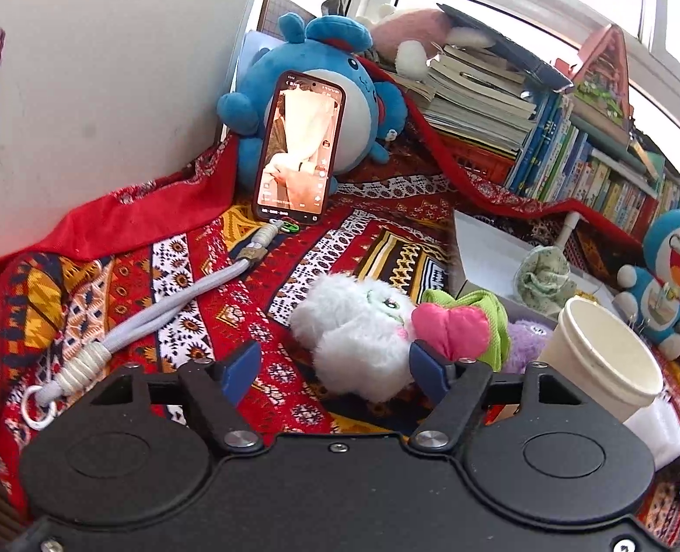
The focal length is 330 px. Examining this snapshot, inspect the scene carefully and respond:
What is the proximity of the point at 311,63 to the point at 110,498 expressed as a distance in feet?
1.317

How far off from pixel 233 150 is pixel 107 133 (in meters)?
0.156

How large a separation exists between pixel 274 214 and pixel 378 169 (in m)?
0.244

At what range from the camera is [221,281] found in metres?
0.216

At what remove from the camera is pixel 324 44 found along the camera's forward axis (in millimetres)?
333

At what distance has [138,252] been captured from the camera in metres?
0.221

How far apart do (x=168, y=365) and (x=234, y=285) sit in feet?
0.287

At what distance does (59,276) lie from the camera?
0.144 meters

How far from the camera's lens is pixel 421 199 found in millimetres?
503

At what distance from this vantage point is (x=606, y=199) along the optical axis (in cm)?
48.4

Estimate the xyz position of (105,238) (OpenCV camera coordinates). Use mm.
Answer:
(-182, -27, 204)

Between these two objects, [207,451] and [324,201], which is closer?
[207,451]

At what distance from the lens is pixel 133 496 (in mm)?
38

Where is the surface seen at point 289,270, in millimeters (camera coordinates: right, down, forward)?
(-41, -5, 263)

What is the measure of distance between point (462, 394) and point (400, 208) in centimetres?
43.4

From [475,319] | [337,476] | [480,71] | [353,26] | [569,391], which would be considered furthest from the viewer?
[480,71]

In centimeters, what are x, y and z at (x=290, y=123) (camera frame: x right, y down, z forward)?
(-5.2, -15.9, 31.2)

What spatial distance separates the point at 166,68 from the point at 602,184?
0.722 metres

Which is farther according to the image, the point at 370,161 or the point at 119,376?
the point at 370,161

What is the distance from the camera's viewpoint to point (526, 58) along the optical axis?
14.16 inches

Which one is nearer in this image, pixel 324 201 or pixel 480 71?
pixel 324 201

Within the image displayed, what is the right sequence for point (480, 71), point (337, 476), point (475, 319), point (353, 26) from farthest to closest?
1. point (480, 71)
2. point (353, 26)
3. point (475, 319)
4. point (337, 476)

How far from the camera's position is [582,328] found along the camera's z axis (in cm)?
14.6
